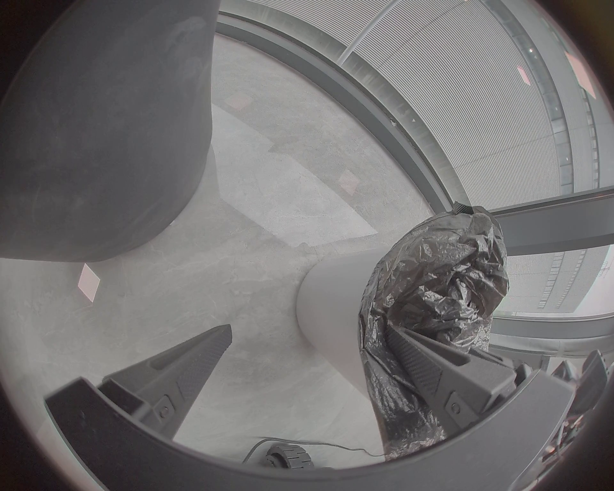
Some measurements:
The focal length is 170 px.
Measured in 3D, the distance from the surface at (x=245, y=132) to the surface at (x=315, y=105) is 8.4 inches.
From the lens, the surface at (x=384, y=117) is about 15.4 inches away.
Measured from the camera, the surface at (x=230, y=269) is 9.4 inches away.
The distance of the surface at (x=429, y=201) from the surface at (x=230, y=269) is about 25.9 inches.
From the camera's viewpoint, the closer of the surface at (x=429, y=201) and the surface at (x=315, y=105) is the surface at (x=315, y=105).
Measured point to point, the surface at (x=252, y=209) and the surface at (x=282, y=114) are 9.2 inches apart.
